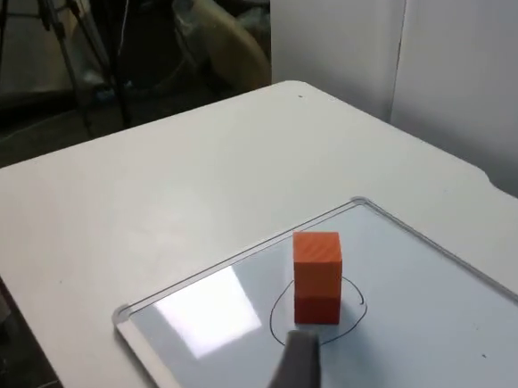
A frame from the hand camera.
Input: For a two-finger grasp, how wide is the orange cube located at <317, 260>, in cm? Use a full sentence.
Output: The breadth of the orange cube located at <317, 260> is about 4.9 cm.
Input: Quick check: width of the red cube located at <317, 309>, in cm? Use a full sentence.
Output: The physical width of the red cube located at <317, 309> comes out to 4.9 cm.
